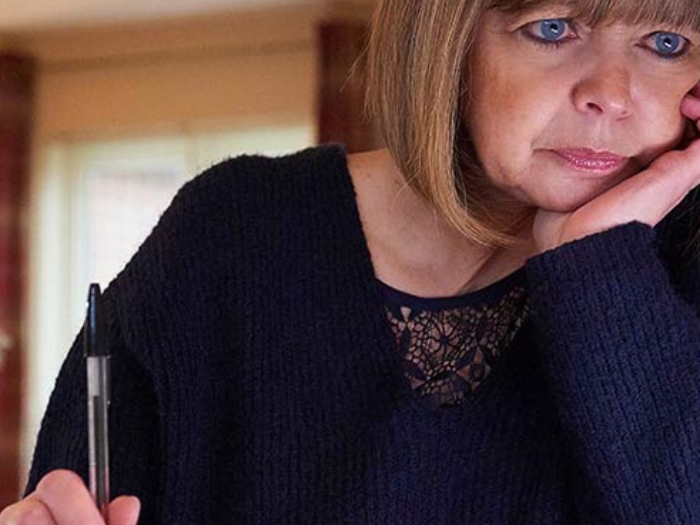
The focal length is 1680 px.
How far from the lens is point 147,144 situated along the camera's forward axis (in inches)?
308

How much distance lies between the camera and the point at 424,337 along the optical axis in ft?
4.02

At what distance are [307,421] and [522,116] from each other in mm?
260

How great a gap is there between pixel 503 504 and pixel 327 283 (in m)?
0.21

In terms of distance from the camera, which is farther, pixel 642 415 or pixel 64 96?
pixel 64 96

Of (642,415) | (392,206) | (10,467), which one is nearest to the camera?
(642,415)

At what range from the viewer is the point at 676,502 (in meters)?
1.05

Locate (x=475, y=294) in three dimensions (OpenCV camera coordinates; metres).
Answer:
(0.09, 0.02, 1.25)

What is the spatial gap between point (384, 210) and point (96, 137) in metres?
6.72

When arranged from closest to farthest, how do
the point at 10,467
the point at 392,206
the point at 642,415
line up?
the point at 642,415 → the point at 392,206 → the point at 10,467

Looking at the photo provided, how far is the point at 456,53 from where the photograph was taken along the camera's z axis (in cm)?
119

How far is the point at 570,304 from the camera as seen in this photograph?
1.09 m

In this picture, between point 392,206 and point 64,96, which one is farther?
point 64,96

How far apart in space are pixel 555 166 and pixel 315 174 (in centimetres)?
19

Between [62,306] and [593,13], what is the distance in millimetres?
6968

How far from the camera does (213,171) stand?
1273mm

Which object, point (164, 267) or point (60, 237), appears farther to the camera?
point (60, 237)

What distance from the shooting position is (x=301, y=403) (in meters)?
1.18

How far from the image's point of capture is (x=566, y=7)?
1.15 meters

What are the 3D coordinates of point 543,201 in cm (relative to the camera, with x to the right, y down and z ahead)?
(14, -4, 118)

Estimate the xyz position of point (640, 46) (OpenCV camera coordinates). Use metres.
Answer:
(0.20, -0.15, 1.18)

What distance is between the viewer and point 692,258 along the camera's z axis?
1253 millimetres

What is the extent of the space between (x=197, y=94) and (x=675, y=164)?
658 centimetres
